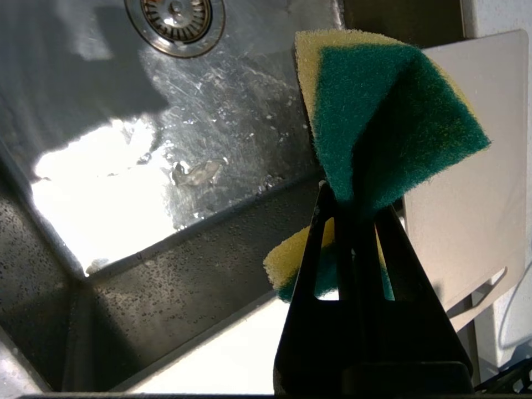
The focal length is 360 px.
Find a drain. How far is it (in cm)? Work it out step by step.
Location: (179, 25)
Endpoints: (136, 28), (223, 28)
Apparent size = 223 − 136 = 87 px
Physical size ≈ 10.3 cm
Distance from the camera = focal length × physical size ÷ apparent size = 360 × 10.3 ÷ 87 = 42.6 cm
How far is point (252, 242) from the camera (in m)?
0.433
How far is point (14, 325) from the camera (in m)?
0.249
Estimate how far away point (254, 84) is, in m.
0.504
